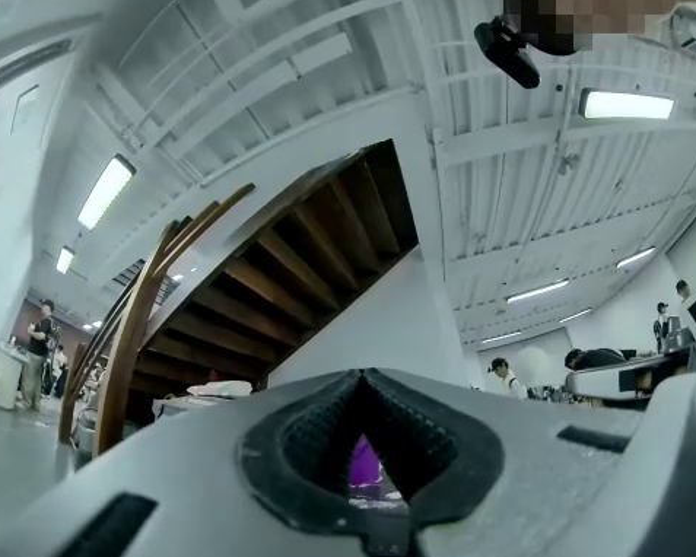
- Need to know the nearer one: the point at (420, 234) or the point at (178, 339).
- the point at (178, 339)
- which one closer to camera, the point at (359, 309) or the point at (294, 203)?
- the point at (294, 203)
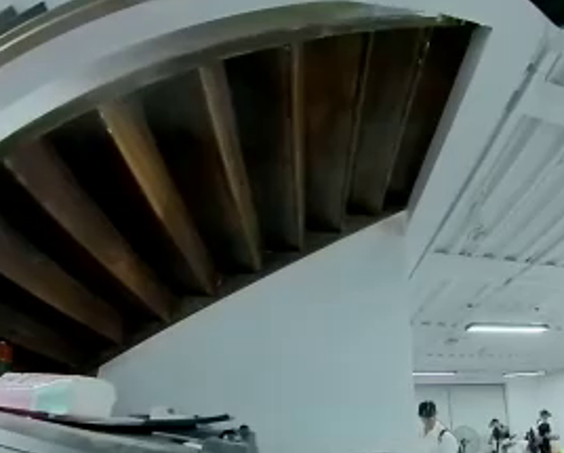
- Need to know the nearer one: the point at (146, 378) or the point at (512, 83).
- the point at (512, 83)
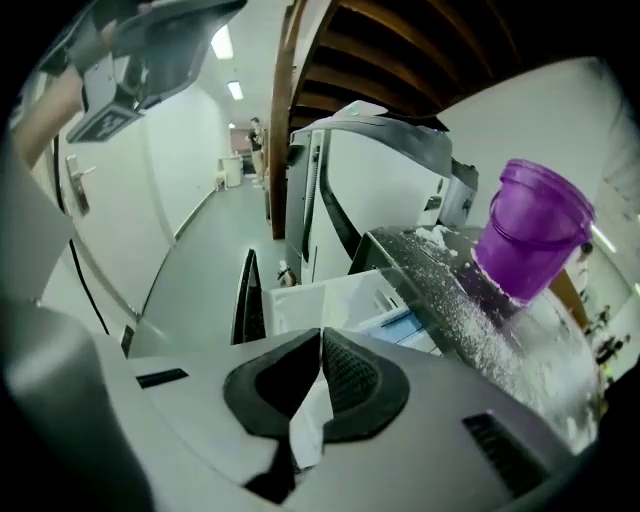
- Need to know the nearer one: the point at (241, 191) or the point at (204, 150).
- the point at (204, 150)
